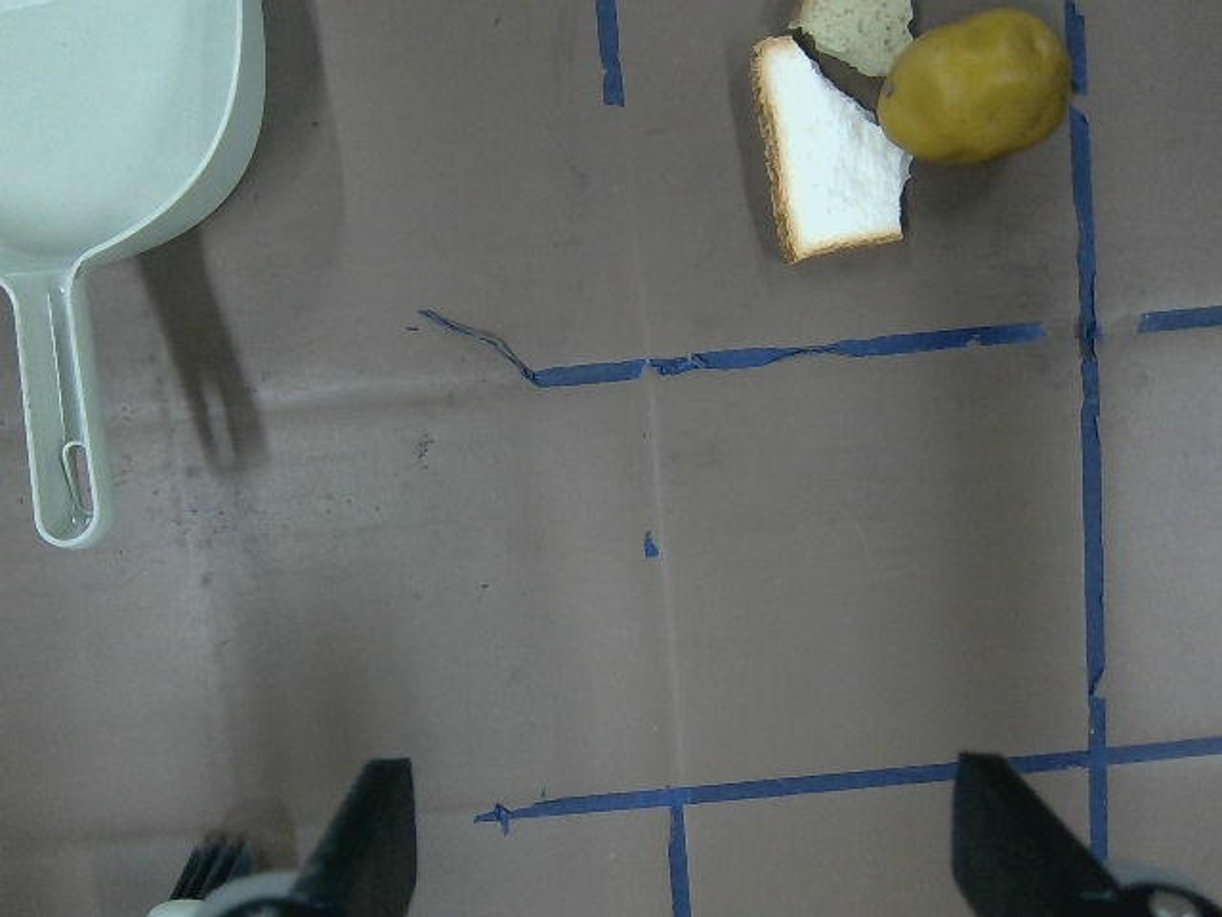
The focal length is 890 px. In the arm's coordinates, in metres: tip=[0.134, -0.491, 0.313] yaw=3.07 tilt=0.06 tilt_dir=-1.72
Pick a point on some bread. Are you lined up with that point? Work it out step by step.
Bread: at (837, 172)
Spot straight below the gripper: (636, 535)
Error right in the image ~ 0.102 m
Error up in the image ~ 0.183 m
Image right, in the arm's axes = (cos(yaw), sin(yaw)) = (cos(3.07), sin(3.07)) = (-0.997, 0.072)
Image up, in the arm's axes = (-sin(yaw), cos(yaw)) = (-0.072, -0.997)
Move = error right * image right + error up * image up = 0.102 * (-0.997, 0.072) + 0.183 * (-0.072, -0.997) = (-0.115, -0.175) m
Goal = tip + move = (0.134, -0.491) + (-0.115, -0.175) = (0.019, -0.666) m
Length of the move = sqrt((-0.115)**2 + (-0.175)**2) = 0.209 m
Lined up (within 0.02 m)? 0.209 >= 0.02, so no
